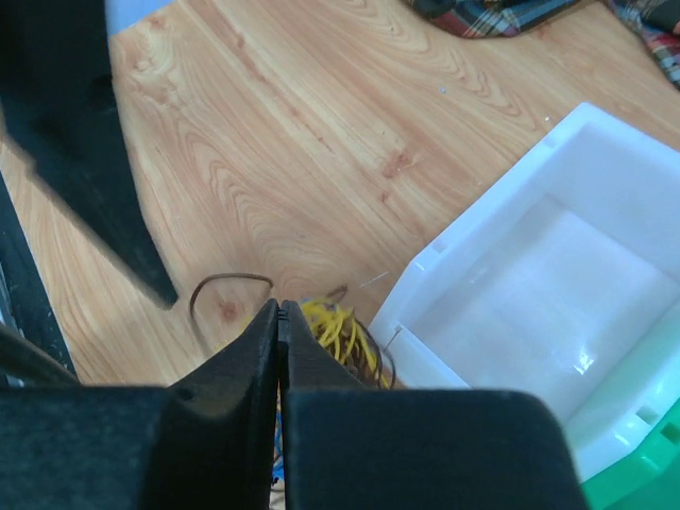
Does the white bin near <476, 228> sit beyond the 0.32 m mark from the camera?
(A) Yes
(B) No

B

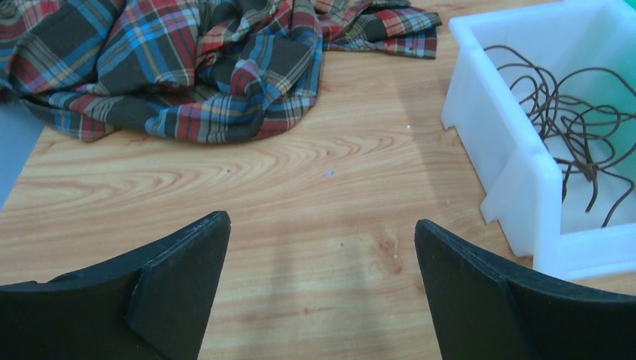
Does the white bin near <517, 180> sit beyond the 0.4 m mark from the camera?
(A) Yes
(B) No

B

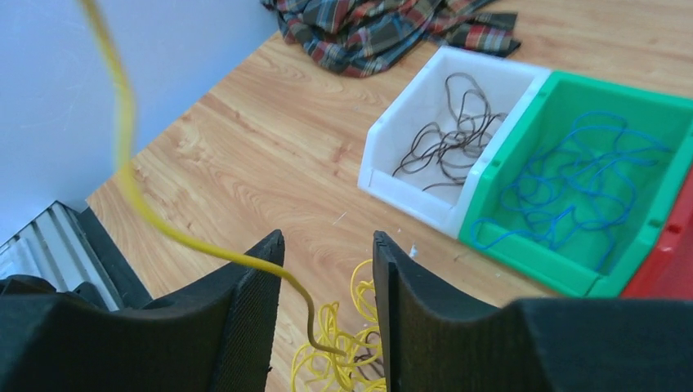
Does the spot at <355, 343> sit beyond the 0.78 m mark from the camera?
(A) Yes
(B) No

B

